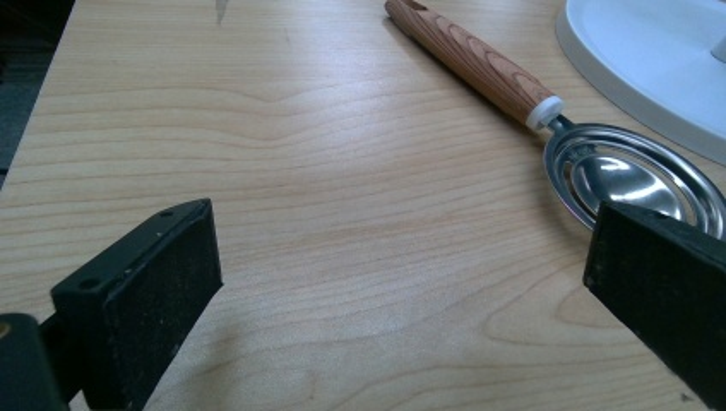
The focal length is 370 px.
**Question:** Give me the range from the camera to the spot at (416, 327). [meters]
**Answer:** Around 0.114 meters.

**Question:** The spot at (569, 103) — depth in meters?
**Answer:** Approximately 0.200 meters.

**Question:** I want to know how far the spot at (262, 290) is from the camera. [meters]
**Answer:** Depth: 0.115 meters.

